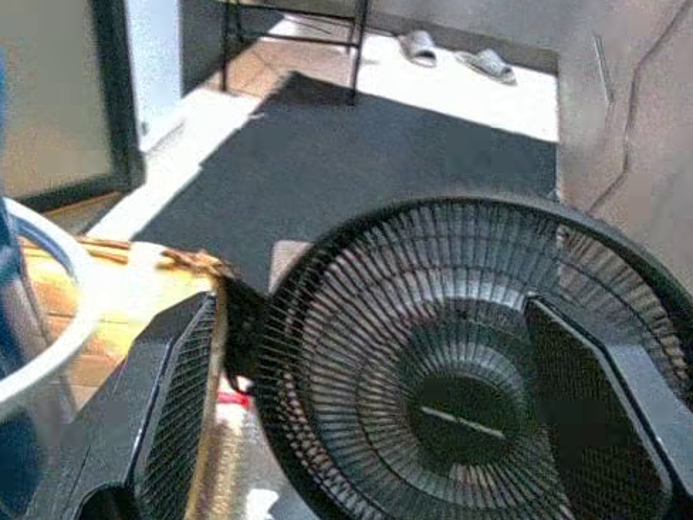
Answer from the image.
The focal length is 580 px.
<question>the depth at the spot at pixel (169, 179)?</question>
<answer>approx. 1151 millimetres</answer>
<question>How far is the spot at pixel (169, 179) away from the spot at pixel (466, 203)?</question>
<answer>approx. 902 millimetres</answer>
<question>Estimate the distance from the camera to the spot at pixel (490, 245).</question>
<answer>approx. 386 millimetres</answer>
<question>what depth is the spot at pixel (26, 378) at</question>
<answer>approx. 164 millimetres</answer>
